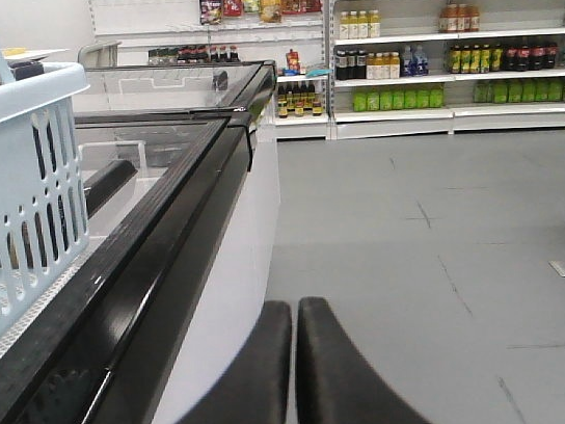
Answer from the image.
Q: Which side edge of the image, left or right, would the black-framed freezer at (81, 377) reach first if pushed sideways along the shortest route out?
(A) left
(B) right
A: A
Q: From the wrist camera's view, on which side of the gripper, right or left, could another object sit without sharing the black-framed freezer at (81, 377)'s side?
(A) left
(B) right
A: B
Q: Starting from the centre of the picture, which direction leads toward the basket at (30, 209), right or left?
(A) right
(B) left
A: B
